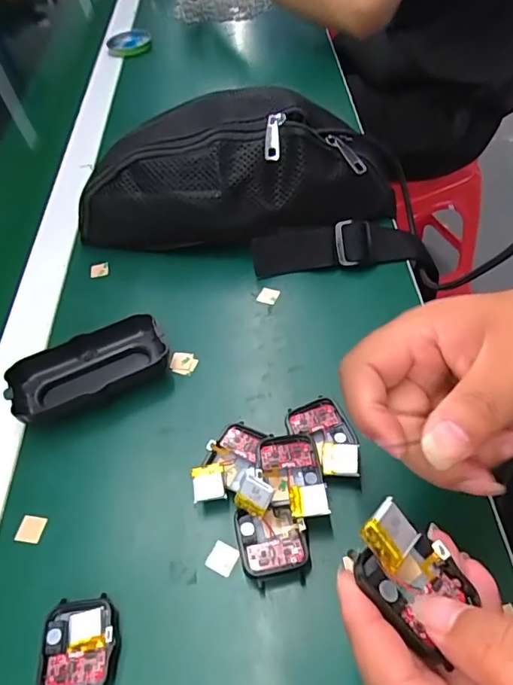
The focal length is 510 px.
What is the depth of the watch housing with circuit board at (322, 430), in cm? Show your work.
Edges: (301, 406), (359, 476)
True span: about 5.8 cm
Span in the image = sqrt((359 - 301)^2 + (476 - 406)^2) = 91 px
Depth = focal length * true span / span in the image = 510 * 5.8 / 91 = 32.5 cm
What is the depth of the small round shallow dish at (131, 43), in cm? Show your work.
Edges: (107, 48), (151, 38)
True span: about 6.8 cm
Span in the image = sqrt((151 - 107)^2 + (48 - 38)^2) = 45 px
Depth = focal length * true span / span in the image = 510 * 6.8 / 45 = 77.1 cm
